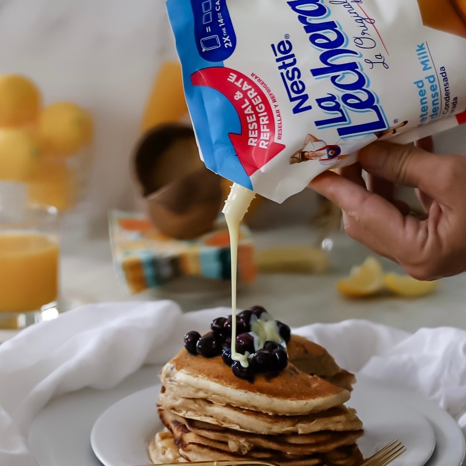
<question>How long is the pile of blueberries near (243, 345) please in cm?</question>
<answer>5.9</answer>
<question>Range to the pile of blueberries near (243, 345) in cm?</question>
<answer>66.4</answer>
<question>What would a ruler say the top pancake near (248, 392) is, lengthwise in cm?</question>
<answer>10.3</answer>
<question>Out of the glass of orange juice near (12, 266) and the top pancake near (248, 392), which one is the farther away?</question>
<answer>glass of orange juice</answer>
